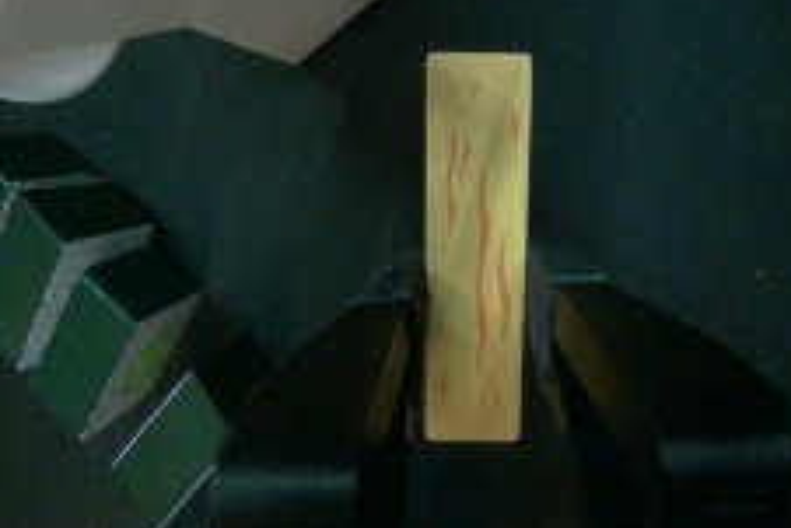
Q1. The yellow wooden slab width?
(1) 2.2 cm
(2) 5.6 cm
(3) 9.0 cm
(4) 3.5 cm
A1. (1) 2.2 cm

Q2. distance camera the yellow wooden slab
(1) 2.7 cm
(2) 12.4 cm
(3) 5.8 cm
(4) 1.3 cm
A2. (2) 12.4 cm

